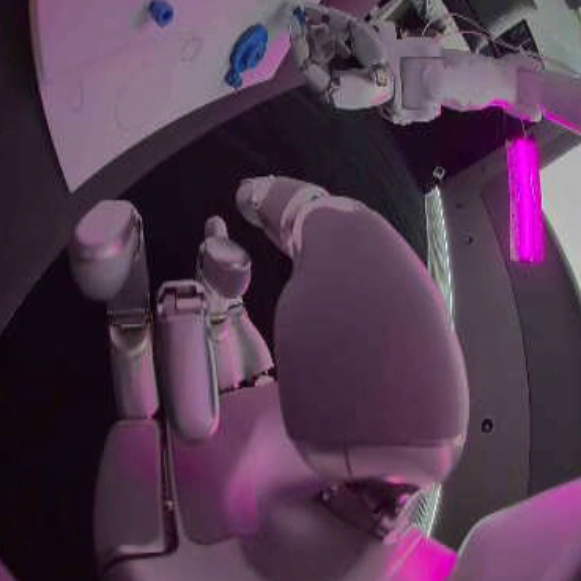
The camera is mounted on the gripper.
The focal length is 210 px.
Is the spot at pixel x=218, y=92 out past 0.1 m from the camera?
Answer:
yes
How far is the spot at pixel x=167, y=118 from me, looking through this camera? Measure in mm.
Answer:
approximately 190 mm
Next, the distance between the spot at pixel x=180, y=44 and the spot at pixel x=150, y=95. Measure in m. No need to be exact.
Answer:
approximately 0.05 m
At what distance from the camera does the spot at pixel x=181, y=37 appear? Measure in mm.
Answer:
approximately 114 mm
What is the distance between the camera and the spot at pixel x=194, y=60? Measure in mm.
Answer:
approximately 151 mm
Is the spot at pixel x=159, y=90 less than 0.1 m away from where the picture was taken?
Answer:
no
